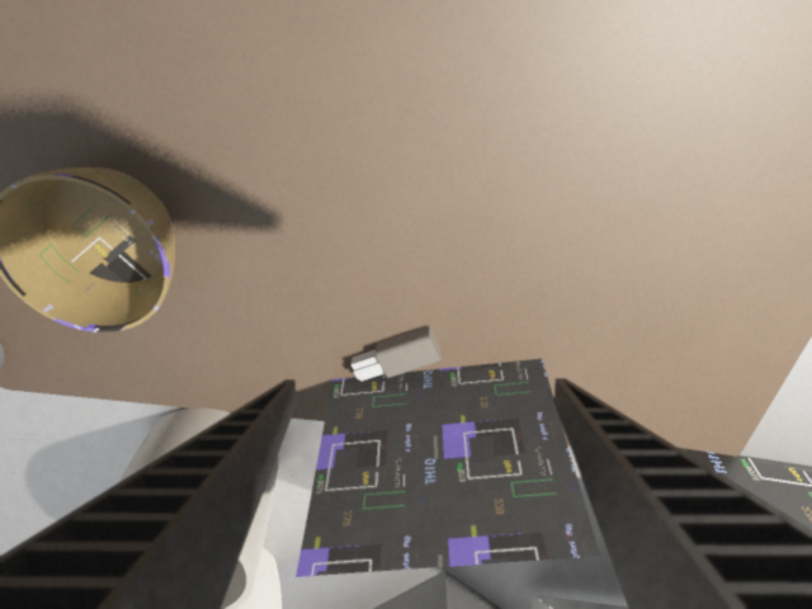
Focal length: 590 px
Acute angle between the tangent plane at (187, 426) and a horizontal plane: 87 deg
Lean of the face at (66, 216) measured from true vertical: 90 deg
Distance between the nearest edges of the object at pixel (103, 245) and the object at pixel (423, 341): 98 mm
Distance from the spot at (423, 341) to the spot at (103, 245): 162 mm
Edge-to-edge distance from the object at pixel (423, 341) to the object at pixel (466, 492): 5 mm
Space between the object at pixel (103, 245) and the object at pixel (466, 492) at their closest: 97 mm
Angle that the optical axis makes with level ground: 58 deg
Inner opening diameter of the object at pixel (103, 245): 72 mm
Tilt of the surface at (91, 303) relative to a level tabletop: 76 deg
